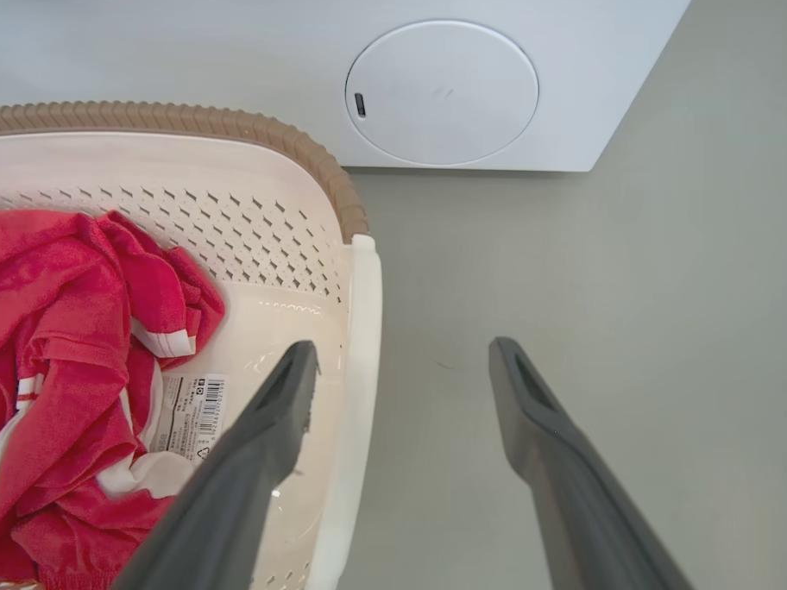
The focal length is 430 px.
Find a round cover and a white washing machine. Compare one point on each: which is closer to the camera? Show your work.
Round cover: at (441, 91), depth ~ 27.3 cm
White washing machine: at (188, 38), depth ~ 24.6 cm
Depths: 24.6 < 27.3
Answer: white washing machine
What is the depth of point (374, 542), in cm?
26.3
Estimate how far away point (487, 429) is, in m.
0.287
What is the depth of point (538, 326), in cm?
31.4
